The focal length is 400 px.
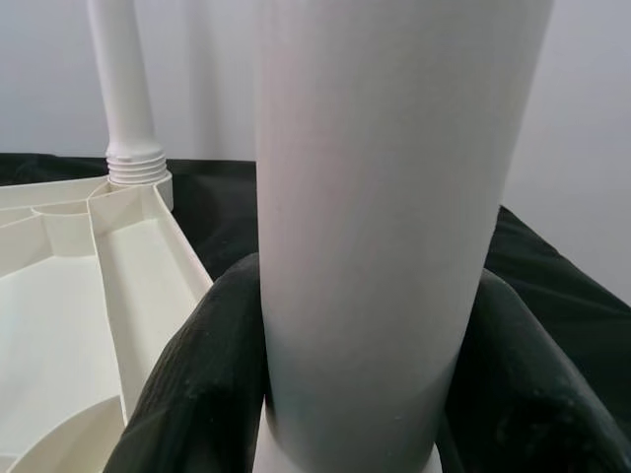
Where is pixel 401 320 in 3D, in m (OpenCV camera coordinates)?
(0.012, 0.012, 0.056)

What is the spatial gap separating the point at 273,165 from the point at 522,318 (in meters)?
0.045

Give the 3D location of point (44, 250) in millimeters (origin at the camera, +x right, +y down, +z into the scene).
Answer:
(-229, 16, 333)

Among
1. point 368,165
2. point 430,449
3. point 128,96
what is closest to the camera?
point 368,165

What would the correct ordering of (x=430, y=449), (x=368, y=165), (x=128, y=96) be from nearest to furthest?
(x=368, y=165) < (x=430, y=449) < (x=128, y=96)

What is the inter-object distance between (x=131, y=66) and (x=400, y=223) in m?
0.431

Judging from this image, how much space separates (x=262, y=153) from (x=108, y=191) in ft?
1.448

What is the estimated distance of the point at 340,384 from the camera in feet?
0.198

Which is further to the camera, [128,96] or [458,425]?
[128,96]

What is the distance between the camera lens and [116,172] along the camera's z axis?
0.422m

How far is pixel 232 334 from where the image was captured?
0.197ft

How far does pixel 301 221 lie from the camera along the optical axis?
0.055m

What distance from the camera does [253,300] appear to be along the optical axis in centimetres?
6.7

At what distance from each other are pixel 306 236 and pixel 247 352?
2.0 centimetres

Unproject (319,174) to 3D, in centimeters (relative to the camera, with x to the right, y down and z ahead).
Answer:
(0.0, -0.8, 5.3)

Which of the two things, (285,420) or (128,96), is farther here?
(128,96)

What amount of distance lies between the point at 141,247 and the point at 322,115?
351 mm

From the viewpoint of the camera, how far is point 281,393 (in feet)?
0.221

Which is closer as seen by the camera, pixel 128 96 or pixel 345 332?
pixel 345 332

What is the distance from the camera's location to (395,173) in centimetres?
5.1

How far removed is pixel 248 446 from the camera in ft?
0.195

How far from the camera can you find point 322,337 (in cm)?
5.8
